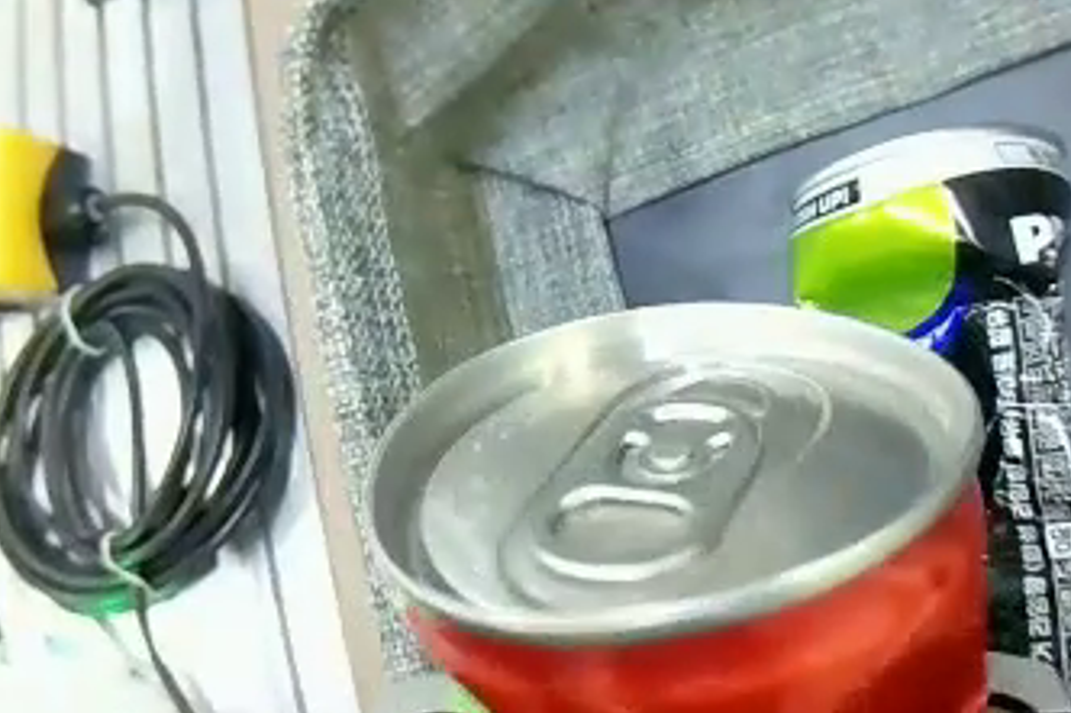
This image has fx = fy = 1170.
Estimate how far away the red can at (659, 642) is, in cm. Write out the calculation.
Physical size: about 5.2 cm
Edges: (429, 647), (984, 636)
Size in pixels = sqrt((984 - 429)^2 + (647 - 636)^2) = 555 px
Distance from the camera = focal length * physical size / size in pixels = 1170 * 5.2 / 555 = 11.0 cm
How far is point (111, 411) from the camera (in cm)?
46.8
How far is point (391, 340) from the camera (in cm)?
20.2
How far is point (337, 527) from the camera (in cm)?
27.9
